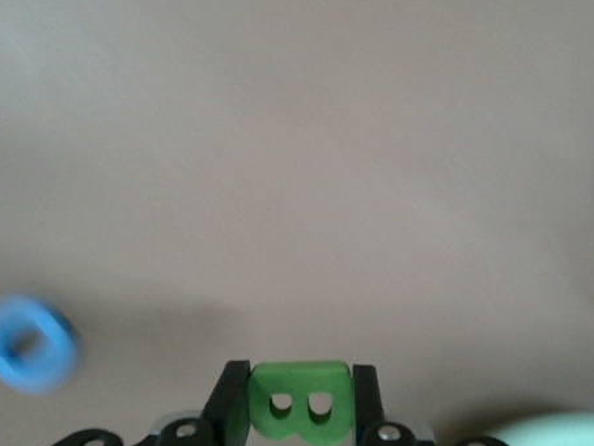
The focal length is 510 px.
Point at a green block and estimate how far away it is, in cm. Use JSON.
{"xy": [306, 379], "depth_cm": 14.7}
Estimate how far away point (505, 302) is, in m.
0.253
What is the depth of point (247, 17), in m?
0.224
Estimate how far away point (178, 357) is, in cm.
22.4
